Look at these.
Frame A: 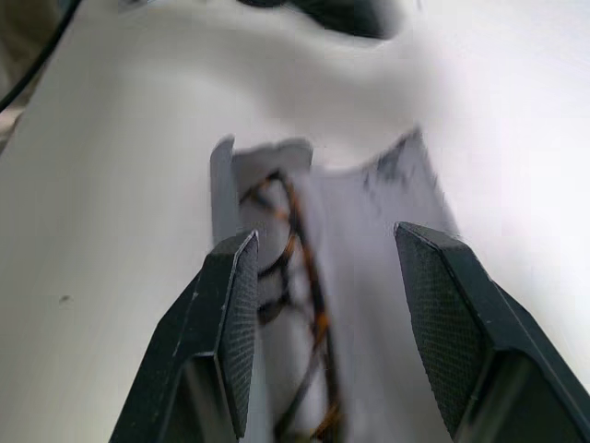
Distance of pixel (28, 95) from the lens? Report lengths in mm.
231

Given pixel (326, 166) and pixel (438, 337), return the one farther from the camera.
pixel (326, 166)

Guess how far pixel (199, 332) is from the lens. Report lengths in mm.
62

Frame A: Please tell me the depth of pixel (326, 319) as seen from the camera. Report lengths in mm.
169

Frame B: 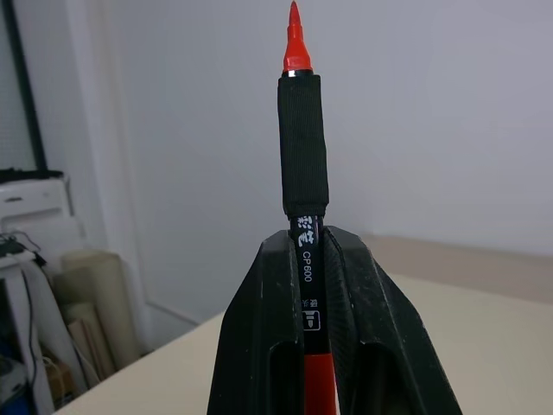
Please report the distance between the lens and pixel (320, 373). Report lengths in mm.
85

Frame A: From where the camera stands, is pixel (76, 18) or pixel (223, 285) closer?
pixel (223, 285)

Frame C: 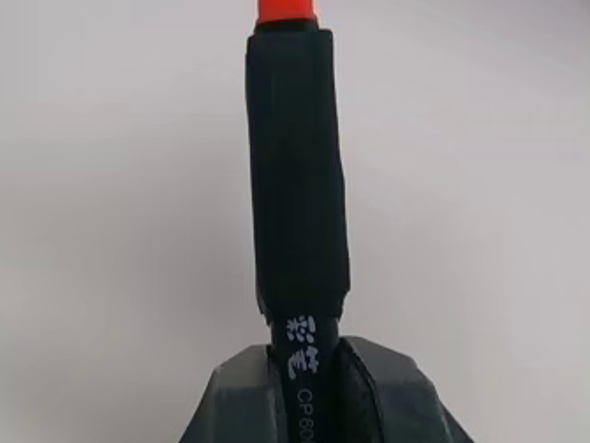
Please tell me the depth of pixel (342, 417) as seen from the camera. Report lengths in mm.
86

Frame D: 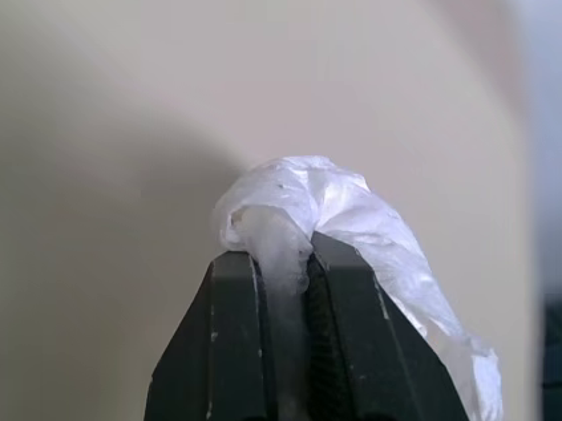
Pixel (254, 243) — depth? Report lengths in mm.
87

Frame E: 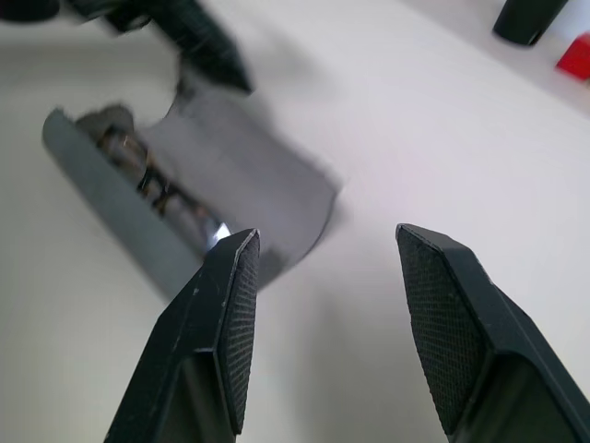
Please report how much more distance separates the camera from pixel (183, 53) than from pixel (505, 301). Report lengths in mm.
147

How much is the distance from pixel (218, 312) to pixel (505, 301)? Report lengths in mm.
50

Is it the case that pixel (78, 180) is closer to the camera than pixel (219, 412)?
No

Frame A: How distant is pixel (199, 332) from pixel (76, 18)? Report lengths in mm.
304

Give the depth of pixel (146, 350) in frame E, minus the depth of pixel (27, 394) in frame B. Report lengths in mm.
-928

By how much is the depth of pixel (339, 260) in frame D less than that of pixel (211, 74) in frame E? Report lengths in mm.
140

